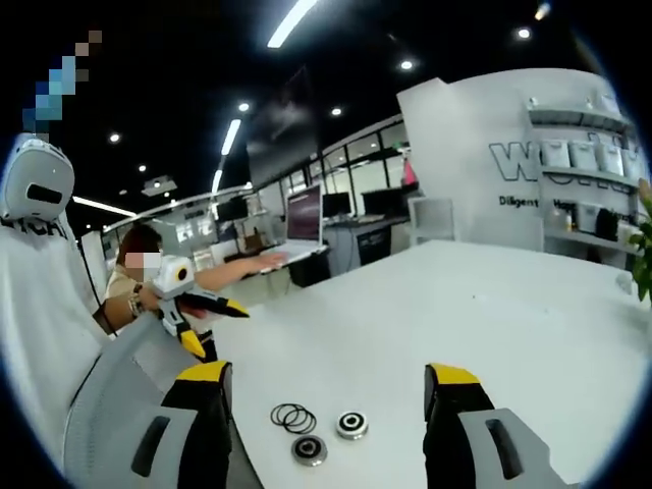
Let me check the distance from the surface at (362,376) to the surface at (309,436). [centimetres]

14.3 centimetres.

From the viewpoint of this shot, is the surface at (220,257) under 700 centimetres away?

Yes.

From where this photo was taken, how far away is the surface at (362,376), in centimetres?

31.4 centimetres.

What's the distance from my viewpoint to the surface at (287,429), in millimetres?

222 millimetres.

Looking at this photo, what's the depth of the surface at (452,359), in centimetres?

29.7 centimetres.

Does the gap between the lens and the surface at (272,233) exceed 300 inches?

No.

